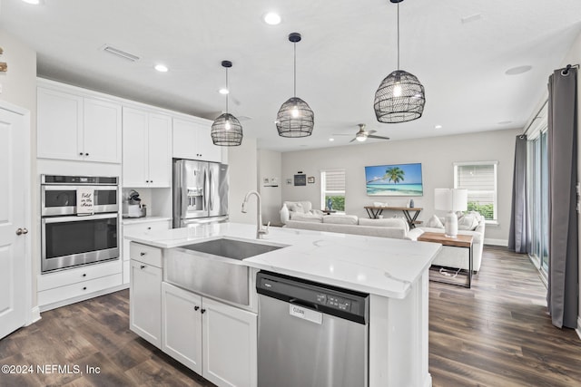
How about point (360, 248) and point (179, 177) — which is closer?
point (360, 248)

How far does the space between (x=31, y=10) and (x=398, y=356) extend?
338 cm

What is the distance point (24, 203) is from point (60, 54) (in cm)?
153

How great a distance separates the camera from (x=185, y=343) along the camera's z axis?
1.95 meters

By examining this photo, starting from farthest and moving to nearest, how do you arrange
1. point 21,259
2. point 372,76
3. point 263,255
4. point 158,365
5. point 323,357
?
1. point 372,76
2. point 21,259
3. point 158,365
4. point 263,255
5. point 323,357

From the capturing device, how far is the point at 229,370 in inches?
66.7

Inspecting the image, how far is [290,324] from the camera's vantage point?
1.39 meters

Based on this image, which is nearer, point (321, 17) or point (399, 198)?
point (321, 17)

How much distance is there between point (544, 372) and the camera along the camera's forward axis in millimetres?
2004

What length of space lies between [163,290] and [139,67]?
2516mm

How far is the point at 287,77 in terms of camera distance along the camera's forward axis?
3.50 meters

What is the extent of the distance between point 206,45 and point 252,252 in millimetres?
2002

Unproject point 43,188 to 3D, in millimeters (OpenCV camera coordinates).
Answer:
(-2528, -46, 2908)

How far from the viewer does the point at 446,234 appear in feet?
14.2

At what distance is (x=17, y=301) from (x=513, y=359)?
4.22 meters

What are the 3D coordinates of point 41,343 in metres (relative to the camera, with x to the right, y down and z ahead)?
(-2.08, 1.26, 2.38)

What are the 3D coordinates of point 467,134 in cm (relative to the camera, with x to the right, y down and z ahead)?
(432, -144, 696)

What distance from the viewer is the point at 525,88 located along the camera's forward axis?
12.8 ft

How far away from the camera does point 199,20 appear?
91.0 inches

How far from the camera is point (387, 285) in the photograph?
1.15m

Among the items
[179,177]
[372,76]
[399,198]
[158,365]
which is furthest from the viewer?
[399,198]

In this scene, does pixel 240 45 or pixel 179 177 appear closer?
pixel 240 45

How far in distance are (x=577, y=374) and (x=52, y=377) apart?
143 inches
